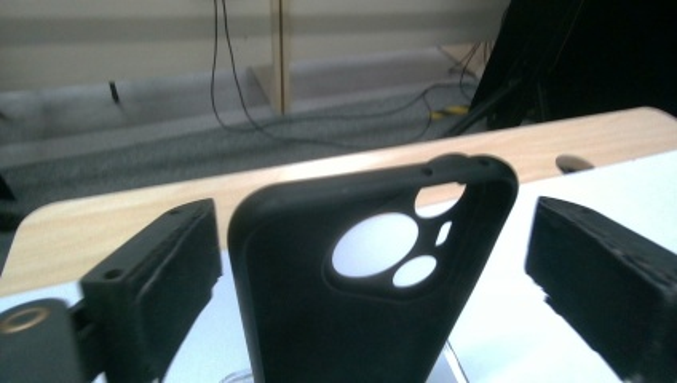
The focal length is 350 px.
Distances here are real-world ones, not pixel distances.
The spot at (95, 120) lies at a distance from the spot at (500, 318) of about 1.672 m.
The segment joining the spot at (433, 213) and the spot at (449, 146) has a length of 0.135 m.
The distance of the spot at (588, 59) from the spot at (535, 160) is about 1.069 m.
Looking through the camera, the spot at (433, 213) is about 0.302 m away.
